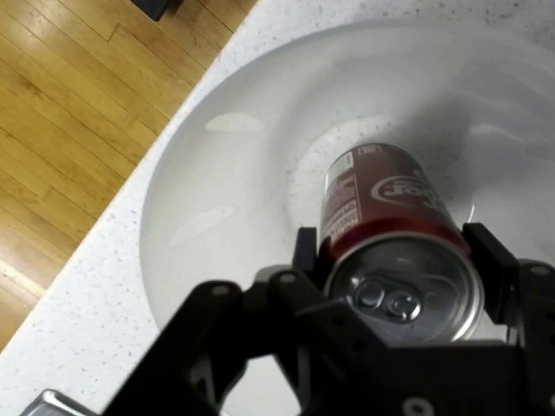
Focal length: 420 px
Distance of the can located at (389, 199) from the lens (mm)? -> ~148 millimetres
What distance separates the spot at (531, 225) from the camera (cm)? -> ~21.1 centimetres
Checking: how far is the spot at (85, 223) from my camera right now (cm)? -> ~132.2 centimetres
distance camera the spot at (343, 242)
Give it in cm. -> ~13.9 centimetres
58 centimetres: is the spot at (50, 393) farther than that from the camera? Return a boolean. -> false
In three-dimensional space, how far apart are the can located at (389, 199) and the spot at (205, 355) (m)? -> ~0.084 metres
